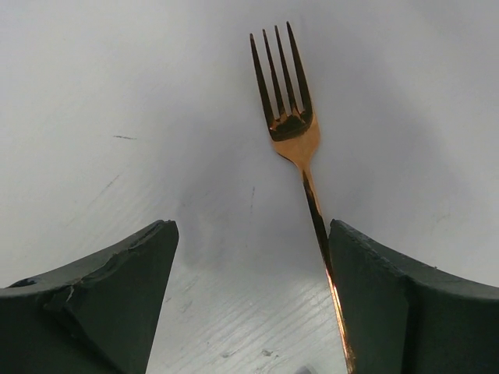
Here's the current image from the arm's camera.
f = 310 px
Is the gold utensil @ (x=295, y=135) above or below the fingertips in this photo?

above

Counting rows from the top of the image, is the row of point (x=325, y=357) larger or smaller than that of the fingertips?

larger

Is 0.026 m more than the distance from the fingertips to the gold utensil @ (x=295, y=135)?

nope

